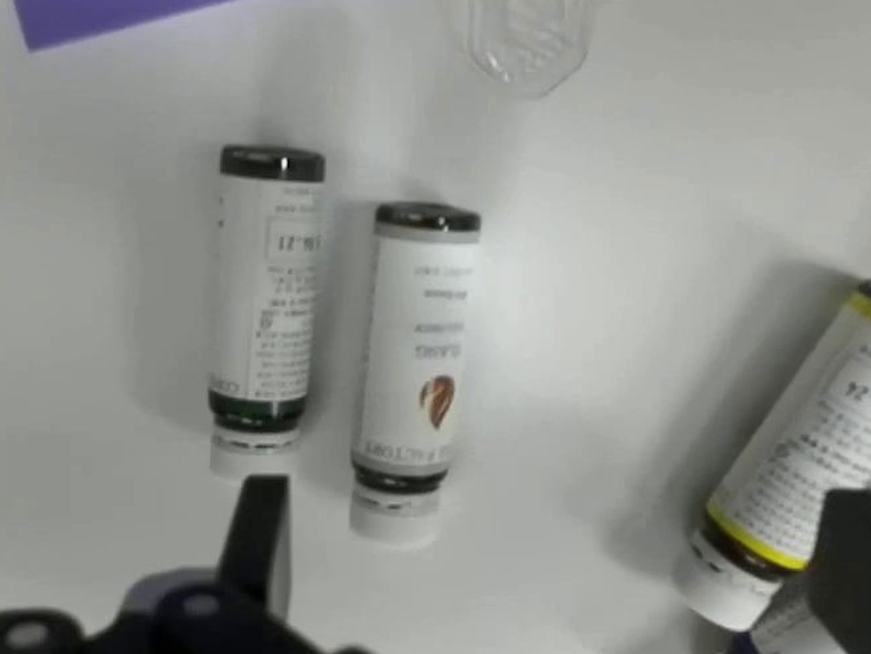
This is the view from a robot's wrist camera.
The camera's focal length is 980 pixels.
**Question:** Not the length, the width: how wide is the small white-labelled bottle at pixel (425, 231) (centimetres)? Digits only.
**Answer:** 2.3

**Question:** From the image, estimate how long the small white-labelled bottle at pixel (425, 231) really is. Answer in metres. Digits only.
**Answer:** 0.081

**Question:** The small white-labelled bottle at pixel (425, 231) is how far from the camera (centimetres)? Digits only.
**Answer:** 21.4

